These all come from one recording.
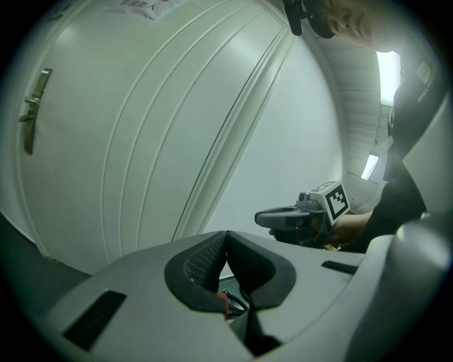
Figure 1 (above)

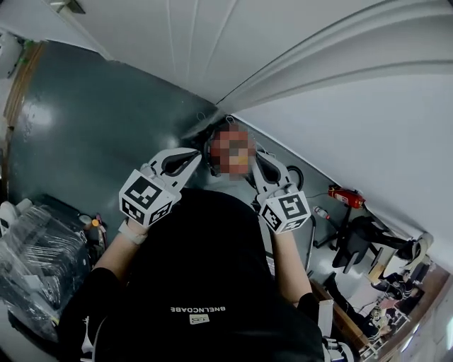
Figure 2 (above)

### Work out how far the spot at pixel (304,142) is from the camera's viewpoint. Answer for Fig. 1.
24.4 inches

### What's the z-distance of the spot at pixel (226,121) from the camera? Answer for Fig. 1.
14.2 inches

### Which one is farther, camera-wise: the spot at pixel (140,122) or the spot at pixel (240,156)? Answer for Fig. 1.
the spot at pixel (240,156)

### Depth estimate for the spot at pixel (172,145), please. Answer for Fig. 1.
12.6 inches

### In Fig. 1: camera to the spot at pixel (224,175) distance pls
16.8 inches

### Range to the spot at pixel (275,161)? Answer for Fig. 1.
21.0 inches

